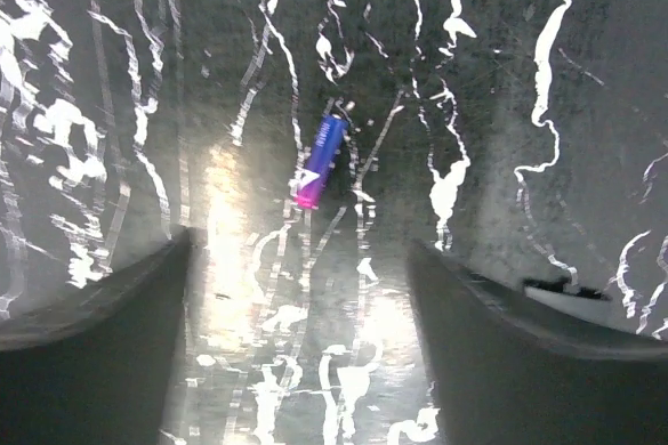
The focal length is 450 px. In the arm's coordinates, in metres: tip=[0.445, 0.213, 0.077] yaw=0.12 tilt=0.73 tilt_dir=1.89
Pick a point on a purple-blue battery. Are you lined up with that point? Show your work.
Purple-blue battery: pixel (311, 181)
Spot straight below the gripper: (328, 214)
Gap right in the image ≈ -0.007 m
Gap up in the image ≈ 0.017 m
Image right, in the arm's axes = (cos(yaw), sin(yaw)) = (cos(0.12), sin(0.12)) = (0.993, 0.120)
Image up, in the arm's axes = (-sin(yaw), cos(yaw)) = (-0.120, 0.993)
Move = gap right · image right + gap up · image up = -0.007 · (0.993, 0.120) + 0.017 · (-0.120, 0.993) = (-0.009, 0.016) m
Goal = tip + move = (0.445, 0.213) + (-0.009, 0.016) = (0.436, 0.229) m
Distance to move = √((-0.009)² + 0.016²) = 0.018 m
Lined up (within 0.02 m)? 0.018 < 0.02, so yes
